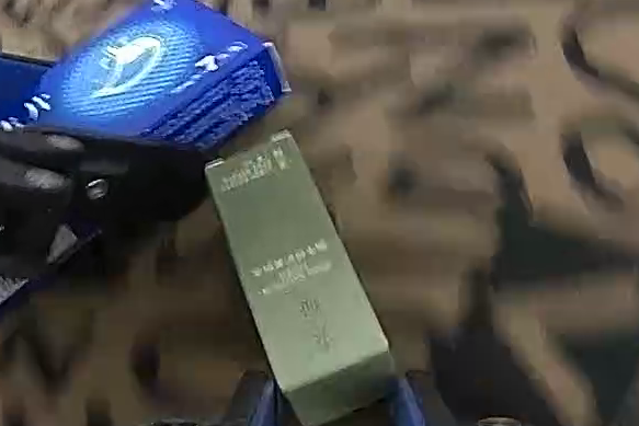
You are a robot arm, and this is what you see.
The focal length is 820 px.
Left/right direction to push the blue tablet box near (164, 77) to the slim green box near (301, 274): right.
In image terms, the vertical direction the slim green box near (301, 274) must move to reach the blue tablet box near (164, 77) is up.
